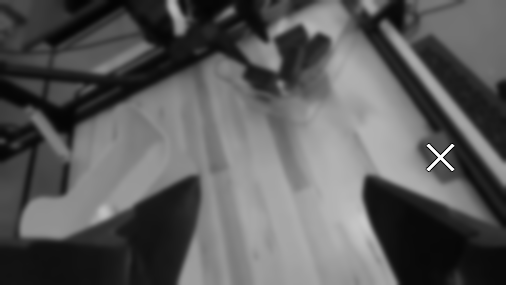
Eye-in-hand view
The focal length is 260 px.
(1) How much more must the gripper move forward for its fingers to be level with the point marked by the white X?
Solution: Roughly 21.3 centimetres.
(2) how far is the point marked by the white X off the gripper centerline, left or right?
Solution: For the point marked by the white X: 23.3 centimetres to the right.
